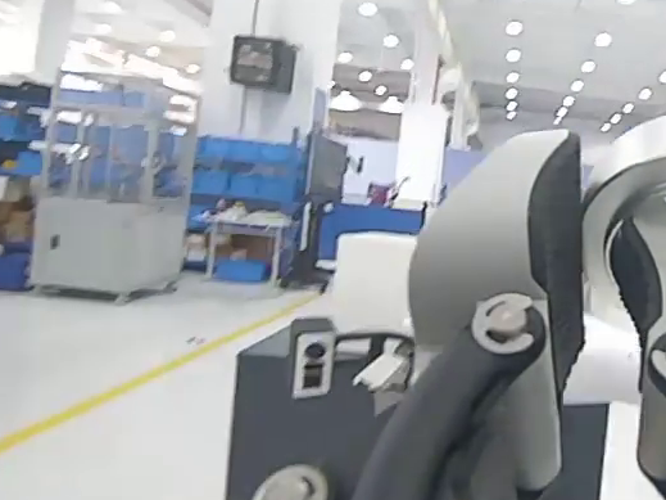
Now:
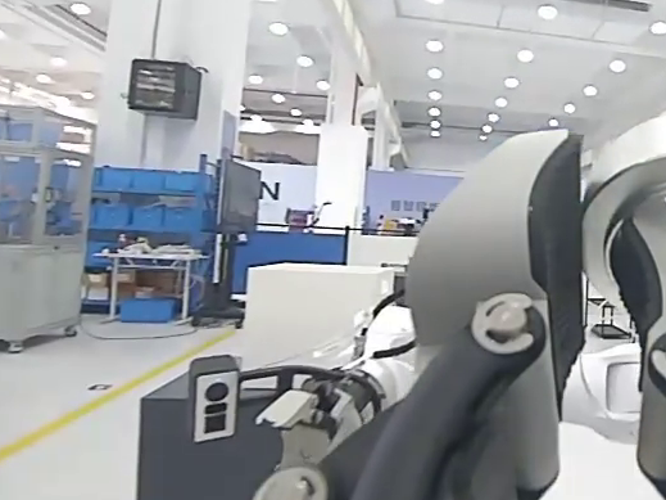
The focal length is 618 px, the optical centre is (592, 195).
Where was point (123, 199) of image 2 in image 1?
[223, 167]
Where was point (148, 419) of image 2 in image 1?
[243, 373]
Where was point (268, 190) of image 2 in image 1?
[353, 164]
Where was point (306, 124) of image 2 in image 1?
[390, 101]
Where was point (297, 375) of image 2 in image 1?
[388, 341]
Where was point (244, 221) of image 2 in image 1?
[330, 193]
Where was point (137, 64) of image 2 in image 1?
[238, 41]
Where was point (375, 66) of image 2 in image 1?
[457, 47]
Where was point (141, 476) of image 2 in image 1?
[233, 426]
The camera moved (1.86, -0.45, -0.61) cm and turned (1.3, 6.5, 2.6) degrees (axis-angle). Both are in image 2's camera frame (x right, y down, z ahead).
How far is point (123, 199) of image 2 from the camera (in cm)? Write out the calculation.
Match in image 1: (223, 167)
Lens distortion: too large to triangulate
Depth ≈ 565.3 cm
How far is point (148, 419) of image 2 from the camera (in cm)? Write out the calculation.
Match in image 1: (243, 373)
Lens distortion: too large to triangulate
Depth ≈ 106.9 cm
